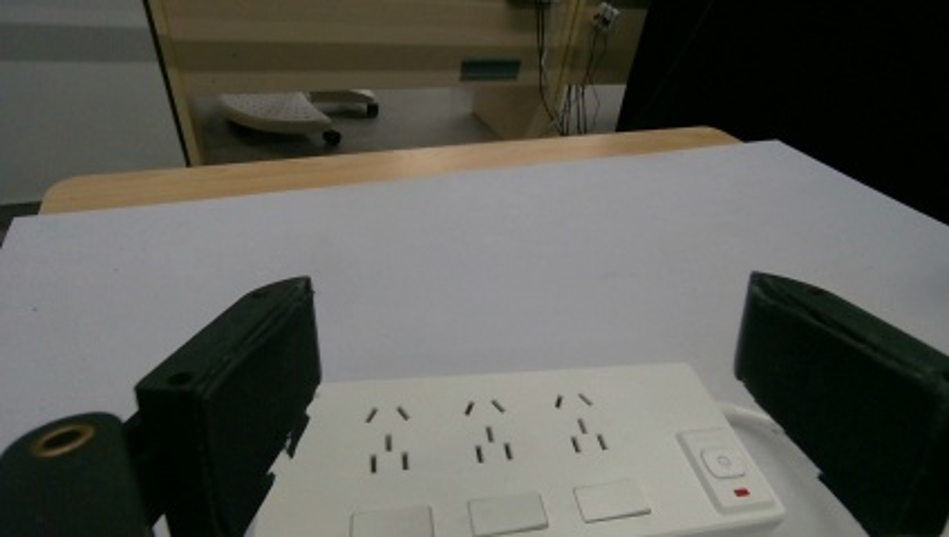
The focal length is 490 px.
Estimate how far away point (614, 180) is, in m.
0.49
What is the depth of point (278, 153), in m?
1.64
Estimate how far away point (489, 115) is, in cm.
202.9
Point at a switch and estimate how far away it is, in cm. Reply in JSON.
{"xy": [614, 500], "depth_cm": 19.6}
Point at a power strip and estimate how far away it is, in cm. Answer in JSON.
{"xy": [567, 453], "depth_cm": 21.1}
